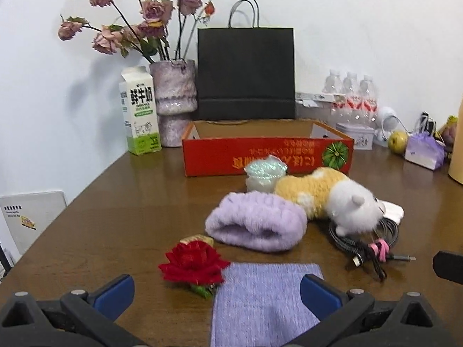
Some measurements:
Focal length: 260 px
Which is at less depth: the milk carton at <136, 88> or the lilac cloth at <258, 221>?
The lilac cloth.
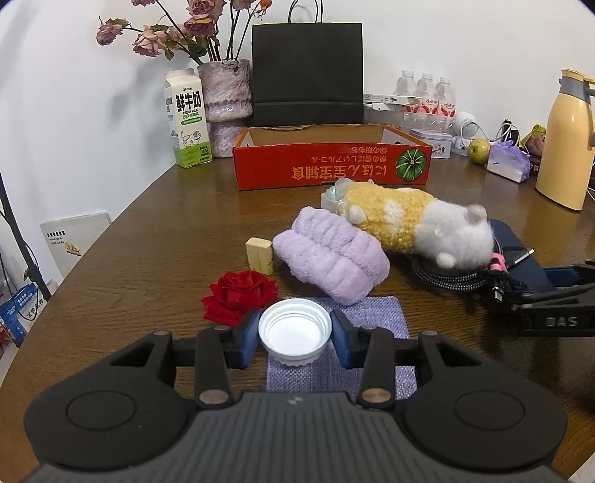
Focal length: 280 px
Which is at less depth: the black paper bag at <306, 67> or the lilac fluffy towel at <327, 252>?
The lilac fluffy towel.
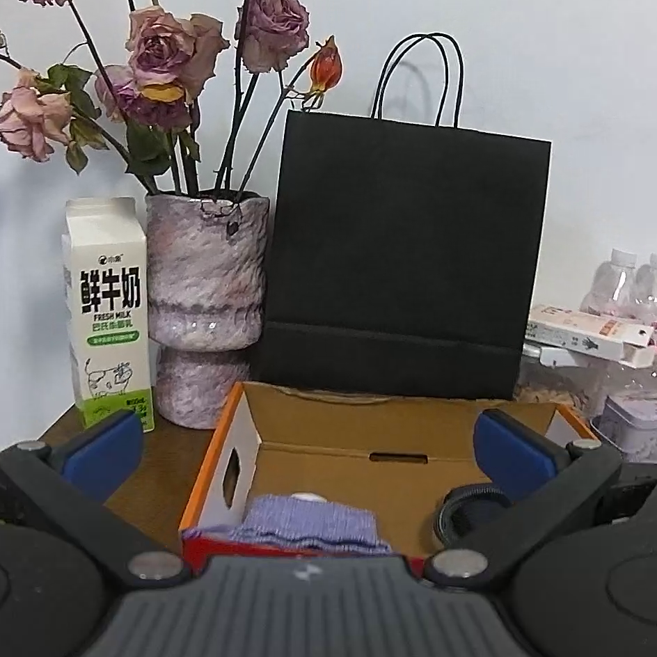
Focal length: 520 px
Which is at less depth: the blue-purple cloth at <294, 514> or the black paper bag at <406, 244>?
The blue-purple cloth.
